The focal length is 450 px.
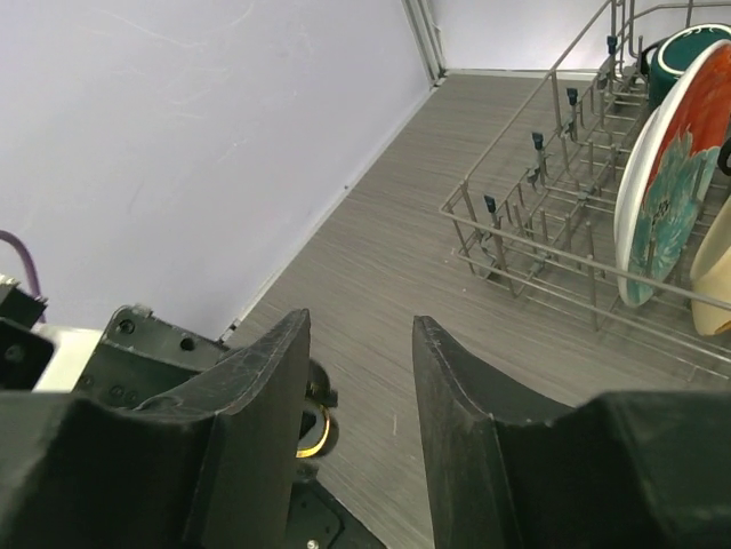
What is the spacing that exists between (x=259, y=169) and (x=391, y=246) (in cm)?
24.8

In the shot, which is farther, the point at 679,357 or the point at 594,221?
the point at 594,221

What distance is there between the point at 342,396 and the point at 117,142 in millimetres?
424

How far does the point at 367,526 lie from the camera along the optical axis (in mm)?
450

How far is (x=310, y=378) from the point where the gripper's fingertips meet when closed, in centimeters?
4.2

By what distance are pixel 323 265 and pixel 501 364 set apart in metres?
0.314

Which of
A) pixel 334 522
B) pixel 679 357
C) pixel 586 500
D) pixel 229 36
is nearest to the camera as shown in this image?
pixel 586 500

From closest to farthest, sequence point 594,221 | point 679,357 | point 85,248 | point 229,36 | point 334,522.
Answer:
point 679,357 → point 334,522 → point 594,221 → point 85,248 → point 229,36

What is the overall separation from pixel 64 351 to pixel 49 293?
415 millimetres

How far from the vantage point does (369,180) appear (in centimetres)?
76.5

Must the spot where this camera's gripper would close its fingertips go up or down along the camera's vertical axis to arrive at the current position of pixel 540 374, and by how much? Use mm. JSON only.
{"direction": "down", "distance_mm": 87}

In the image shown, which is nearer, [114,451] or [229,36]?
[114,451]

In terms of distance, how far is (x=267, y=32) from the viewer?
0.646m

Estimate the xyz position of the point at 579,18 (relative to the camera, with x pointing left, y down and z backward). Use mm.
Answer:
(-320, -384, -666)

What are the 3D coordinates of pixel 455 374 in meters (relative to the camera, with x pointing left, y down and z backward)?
(-0.018, 0.021, -0.092)

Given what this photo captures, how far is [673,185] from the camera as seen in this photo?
0.408m

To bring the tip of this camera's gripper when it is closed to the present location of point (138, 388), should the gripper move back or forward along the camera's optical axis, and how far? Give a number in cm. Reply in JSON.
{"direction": "forward", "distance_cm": 7.7}

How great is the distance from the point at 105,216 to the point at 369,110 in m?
0.485

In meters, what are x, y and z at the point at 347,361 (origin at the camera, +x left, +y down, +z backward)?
(0.025, 0.112, -0.573)

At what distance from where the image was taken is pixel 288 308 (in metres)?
0.671

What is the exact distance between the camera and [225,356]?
0.222 metres

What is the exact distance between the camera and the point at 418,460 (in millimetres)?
467

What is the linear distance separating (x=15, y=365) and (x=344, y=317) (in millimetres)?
432

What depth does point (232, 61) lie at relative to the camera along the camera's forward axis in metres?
0.624

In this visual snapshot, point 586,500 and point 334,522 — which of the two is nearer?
point 586,500

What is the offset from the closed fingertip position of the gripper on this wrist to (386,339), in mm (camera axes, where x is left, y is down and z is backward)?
(-27, 65, -419)

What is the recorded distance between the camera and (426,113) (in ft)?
2.653
